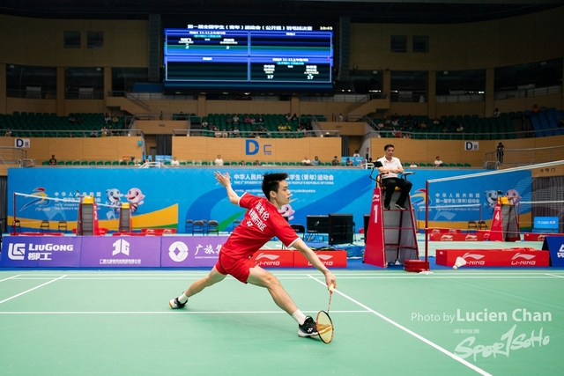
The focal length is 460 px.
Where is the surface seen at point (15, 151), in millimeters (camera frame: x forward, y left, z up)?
(31875, 18367, 2550)

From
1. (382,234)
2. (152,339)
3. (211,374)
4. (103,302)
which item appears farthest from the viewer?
(382,234)

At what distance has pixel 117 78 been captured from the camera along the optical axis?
44125 mm

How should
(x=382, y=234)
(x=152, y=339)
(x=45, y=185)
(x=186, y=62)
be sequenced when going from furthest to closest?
1. (x=186, y=62)
2. (x=45, y=185)
3. (x=382, y=234)
4. (x=152, y=339)

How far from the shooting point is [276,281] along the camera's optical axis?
18.9 ft

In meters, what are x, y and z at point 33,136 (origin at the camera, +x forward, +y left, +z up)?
(33.88, 18.16, 3.81)

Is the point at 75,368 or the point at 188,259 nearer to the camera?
the point at 75,368

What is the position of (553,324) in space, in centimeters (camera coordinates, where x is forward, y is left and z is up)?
(637, -374, -188)

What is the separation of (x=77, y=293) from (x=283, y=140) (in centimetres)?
2560

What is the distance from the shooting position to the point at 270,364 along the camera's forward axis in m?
4.63

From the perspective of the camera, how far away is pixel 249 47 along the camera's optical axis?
35844 mm

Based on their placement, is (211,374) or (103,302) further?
(103,302)

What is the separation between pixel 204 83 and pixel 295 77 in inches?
279

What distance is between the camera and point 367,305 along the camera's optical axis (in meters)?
7.77

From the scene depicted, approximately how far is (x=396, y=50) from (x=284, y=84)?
1179cm

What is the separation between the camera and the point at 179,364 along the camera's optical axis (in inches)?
183

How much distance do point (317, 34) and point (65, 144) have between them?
20677mm

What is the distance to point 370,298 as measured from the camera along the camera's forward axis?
8.43 meters

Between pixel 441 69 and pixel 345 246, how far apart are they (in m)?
29.3

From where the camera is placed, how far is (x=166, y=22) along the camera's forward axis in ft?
118

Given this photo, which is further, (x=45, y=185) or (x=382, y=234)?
(x=45, y=185)

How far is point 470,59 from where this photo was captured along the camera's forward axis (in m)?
40.0

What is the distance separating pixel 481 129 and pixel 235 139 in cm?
1978
